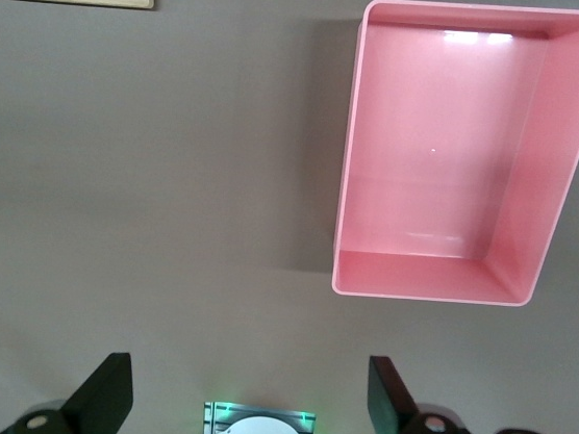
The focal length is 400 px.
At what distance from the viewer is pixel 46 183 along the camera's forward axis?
54.8 centimetres

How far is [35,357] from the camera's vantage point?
66.5cm

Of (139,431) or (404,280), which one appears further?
(139,431)

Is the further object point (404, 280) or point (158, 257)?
point (158, 257)

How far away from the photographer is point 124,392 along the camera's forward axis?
0.467 ft

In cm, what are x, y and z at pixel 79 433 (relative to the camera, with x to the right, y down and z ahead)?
(-5.9, 6.1, 11.1)

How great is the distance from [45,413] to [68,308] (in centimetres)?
59.7

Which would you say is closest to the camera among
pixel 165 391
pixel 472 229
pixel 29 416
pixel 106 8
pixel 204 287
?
pixel 29 416

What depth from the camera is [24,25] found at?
0.47 meters

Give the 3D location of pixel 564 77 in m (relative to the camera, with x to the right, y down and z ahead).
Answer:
(0.302, -0.153, 0.445)

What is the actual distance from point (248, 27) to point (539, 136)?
0.37 metres

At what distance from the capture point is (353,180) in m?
0.54

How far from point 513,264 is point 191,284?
445mm

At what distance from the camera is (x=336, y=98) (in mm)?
500

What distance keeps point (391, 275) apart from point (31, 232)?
514mm

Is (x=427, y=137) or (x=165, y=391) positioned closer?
(x=427, y=137)

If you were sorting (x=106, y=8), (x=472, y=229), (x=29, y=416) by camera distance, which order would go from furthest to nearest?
(x=472, y=229), (x=106, y=8), (x=29, y=416)

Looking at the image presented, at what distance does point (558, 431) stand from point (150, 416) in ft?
2.33

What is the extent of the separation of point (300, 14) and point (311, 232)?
278 mm

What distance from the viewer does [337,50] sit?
1.574 ft

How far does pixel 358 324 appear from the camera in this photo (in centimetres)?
62.6

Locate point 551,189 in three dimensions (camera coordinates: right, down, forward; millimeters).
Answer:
(294, -30, 455)

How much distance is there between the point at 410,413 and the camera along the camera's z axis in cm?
11.4
